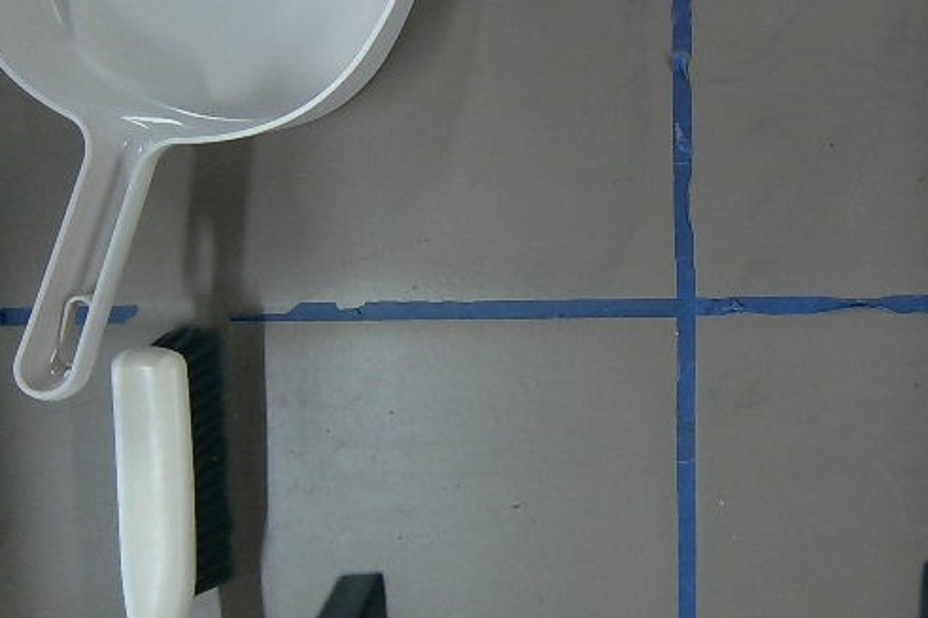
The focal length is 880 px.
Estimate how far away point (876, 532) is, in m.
0.475
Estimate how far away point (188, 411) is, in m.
0.446
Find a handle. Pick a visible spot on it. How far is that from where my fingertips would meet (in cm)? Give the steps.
Where the fingertips would meet: pixel (646, 588), depth ≈ 16.0 cm
Handle: pixel (55, 358), depth ≈ 40.4 cm
Forward = object depth - fingertip depth = 40.4 - 16.0 = 24.4 cm
Right of the fingertips ≈ -25.4 cm
Down from the fingertips ≈ -1.8 cm
Total distance = √(forward² + right² + down²) = √(24.4² + (-25.4)² + (-1.8)²) = 35.3 cm
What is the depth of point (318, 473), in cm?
48.8
